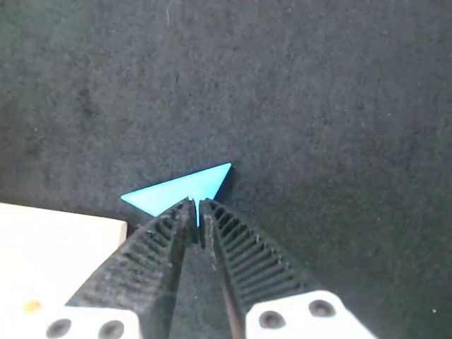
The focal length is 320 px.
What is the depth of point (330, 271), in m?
0.139
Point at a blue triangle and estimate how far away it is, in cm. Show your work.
Pixel: (181, 189)
Opposite edges: (138, 208), (232, 179)
Size in the image = √((232 - 138)² + (208 - 179)²) = 98 px
True size ≈ 4.2 cm
Depth = focal length × true size / size in the image = 320 × 4.2 / 98 = 13.7 cm
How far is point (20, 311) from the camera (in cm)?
14.3
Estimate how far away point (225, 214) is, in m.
0.116
